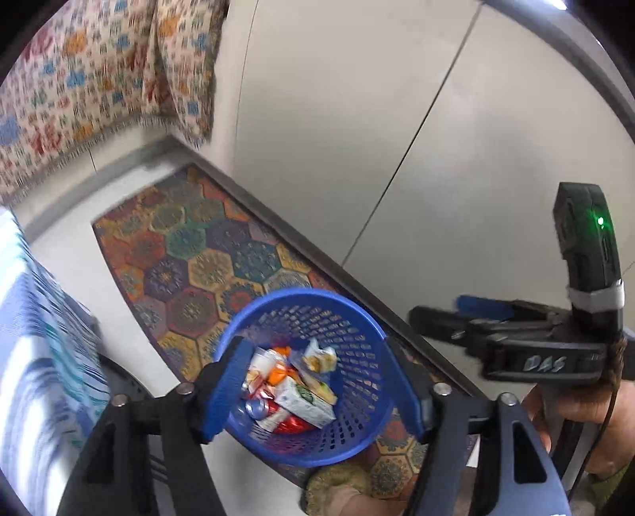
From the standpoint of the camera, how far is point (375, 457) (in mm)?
430

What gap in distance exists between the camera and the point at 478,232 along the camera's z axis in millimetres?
315

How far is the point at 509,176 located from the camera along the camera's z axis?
23.4cm

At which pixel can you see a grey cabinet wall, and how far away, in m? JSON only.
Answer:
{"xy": [397, 119], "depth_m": 0.299}

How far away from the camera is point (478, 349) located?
93 millimetres

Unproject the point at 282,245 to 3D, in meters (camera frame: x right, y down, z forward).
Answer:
(-0.091, -0.081, 0.714)

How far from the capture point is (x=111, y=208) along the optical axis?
2.071 ft

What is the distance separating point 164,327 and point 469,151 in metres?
0.689

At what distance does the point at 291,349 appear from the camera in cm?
50.1

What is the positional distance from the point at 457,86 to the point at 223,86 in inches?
21.23

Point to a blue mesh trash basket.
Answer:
[357, 318]

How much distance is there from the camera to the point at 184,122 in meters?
0.569

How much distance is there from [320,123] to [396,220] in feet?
0.745

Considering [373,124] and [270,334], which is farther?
[270,334]

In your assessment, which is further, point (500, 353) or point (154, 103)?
point (154, 103)

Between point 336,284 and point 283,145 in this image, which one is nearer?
point 283,145

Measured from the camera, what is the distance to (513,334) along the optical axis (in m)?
0.082

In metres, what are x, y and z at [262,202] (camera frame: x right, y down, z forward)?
(-0.139, -0.194, 0.645)

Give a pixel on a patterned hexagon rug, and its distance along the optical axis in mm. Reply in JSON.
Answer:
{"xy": [206, 254], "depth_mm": 634}

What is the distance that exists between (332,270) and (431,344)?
32.1 centimetres
